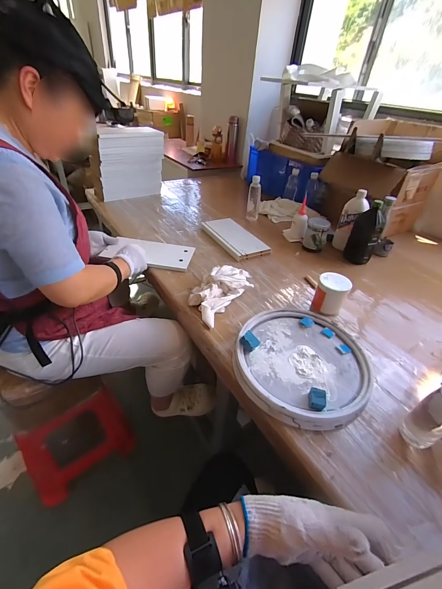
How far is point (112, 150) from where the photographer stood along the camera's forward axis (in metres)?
1.224

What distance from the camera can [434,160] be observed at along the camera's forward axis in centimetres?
124.9

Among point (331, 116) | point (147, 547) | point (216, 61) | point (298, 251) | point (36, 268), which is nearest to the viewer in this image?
point (147, 547)

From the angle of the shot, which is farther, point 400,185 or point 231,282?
point 400,185

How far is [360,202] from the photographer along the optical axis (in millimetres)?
1056

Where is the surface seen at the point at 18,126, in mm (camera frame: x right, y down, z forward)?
(-419, -348, 564)

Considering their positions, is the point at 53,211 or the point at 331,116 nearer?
the point at 53,211

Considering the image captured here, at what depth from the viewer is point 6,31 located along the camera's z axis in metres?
0.497

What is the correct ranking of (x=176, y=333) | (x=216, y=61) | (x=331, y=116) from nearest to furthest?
(x=176, y=333)
(x=331, y=116)
(x=216, y=61)

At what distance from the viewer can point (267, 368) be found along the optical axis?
0.598 m

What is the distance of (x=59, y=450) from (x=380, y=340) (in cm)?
136.7

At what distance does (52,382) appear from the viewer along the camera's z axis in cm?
74.6

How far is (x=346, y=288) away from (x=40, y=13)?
0.886 meters

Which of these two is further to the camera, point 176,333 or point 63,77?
point 176,333

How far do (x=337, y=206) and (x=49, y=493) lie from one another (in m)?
1.721

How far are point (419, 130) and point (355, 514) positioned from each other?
5.599 ft

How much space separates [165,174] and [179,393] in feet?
4.969

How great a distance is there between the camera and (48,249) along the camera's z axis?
1.783 ft

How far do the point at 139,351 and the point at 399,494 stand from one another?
64.1cm

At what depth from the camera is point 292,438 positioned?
0.507 meters

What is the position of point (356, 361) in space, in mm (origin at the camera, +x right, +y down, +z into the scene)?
(319, 157, 641)

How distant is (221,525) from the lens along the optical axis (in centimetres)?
31.9

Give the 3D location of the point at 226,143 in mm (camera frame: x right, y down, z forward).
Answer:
(40, -1131, 2043)
